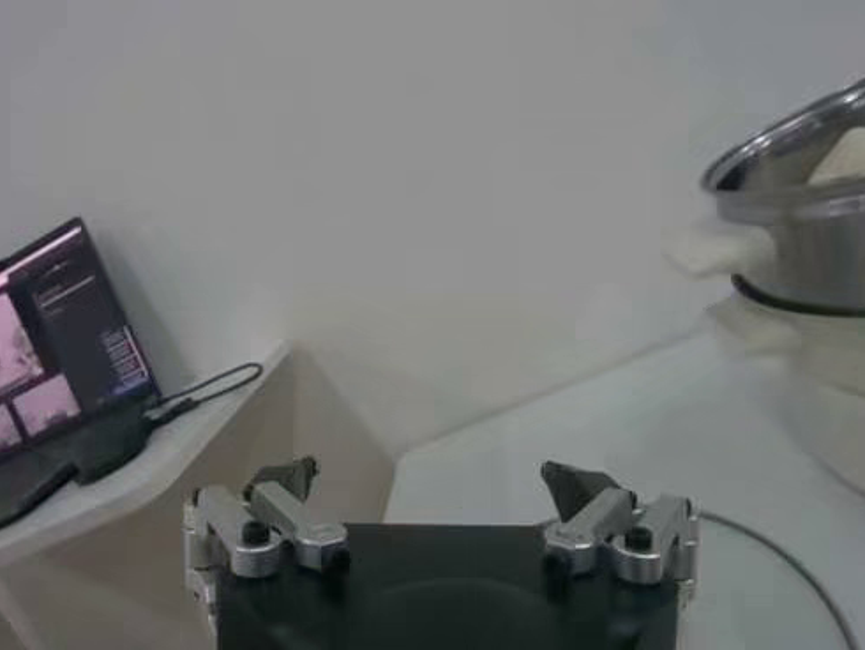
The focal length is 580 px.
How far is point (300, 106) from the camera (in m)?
0.683
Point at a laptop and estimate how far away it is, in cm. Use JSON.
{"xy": [27, 362], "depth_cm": 78.3}
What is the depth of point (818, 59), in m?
0.586
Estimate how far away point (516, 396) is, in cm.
73.9
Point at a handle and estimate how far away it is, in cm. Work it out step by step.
Pixel: (717, 246)
Edge pixels: (664, 252), (773, 241)
Size in pixels = sqrt((773 - 664)**2 + (252 - 241)**2) = 110 px
Actual size ~ 6.6 cm
Depth = focal length * actual size / size in pixels = 580 * 6.6 / 110 = 34.8 cm
